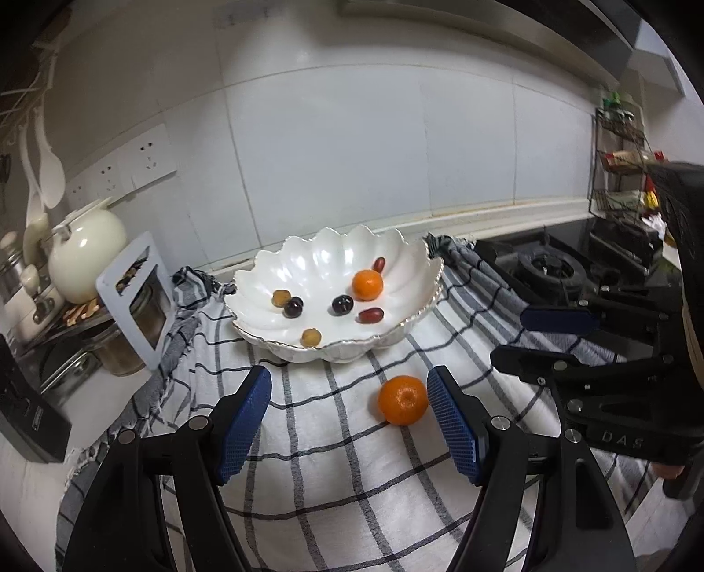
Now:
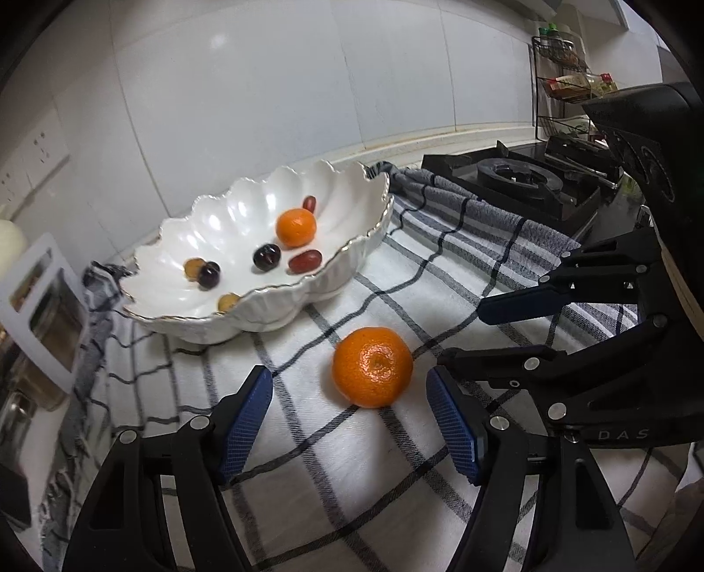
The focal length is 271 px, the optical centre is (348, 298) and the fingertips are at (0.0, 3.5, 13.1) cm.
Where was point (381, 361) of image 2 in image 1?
[409, 397]
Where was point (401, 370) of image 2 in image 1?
[420, 405]
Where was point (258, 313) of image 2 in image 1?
[339, 353]
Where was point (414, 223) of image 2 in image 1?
[456, 299]
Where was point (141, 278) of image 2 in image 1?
[239, 297]
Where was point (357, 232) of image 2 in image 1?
[413, 303]
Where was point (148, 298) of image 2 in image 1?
[245, 315]
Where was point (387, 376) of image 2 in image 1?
[411, 407]
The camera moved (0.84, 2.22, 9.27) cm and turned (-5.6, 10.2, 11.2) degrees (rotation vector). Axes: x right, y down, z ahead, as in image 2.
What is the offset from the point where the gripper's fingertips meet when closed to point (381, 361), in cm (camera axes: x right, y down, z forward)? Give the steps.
In image 1: (409, 397)
Lens distortion: small
With the camera's turn undone = (409, 397) rotated by (5.6, -10.2, -11.2) degrees = (373, 357)
Parallax in x = 373 - 381 = -8 px, too small to triangulate
Depth by eye ~ 13.9 cm
Right of the camera = (x - centre x) * depth / focal length = (381 - 348) * 13.9 / 271 = 1.7 cm
Down from the camera = (y - centre y) * depth / focal length = (361 - 298) * 13.9 / 271 = 3.2 cm
From the fingertips = (right, down, depth) - fingertips = (1.7, 3.2, 13.9) - (0.0, 3.5, 13.1) = (1.7, -0.3, 0.8) cm
Would closing now pinch that exact spot? maybe
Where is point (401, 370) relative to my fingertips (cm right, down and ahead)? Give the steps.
In image 1: (420, 405)
Lens distortion: too large to triangulate
Depth by eye ~ 14.0 cm
Right of the camera = (x - centre x) * depth / focal length = (401 - 348) * 14.0 / 271 = 2.7 cm
Down from the camera = (y - centre y) * depth / focal length = (370 - 298) * 14.0 / 271 = 3.7 cm
From the fingertips = (right, down, depth) - fingertips = (2.7, 3.7, 14.0) - (0.0, 3.5, 13.1) = (2.7, 0.2, 0.9) cm
Would closing now pinch that exact spot? maybe
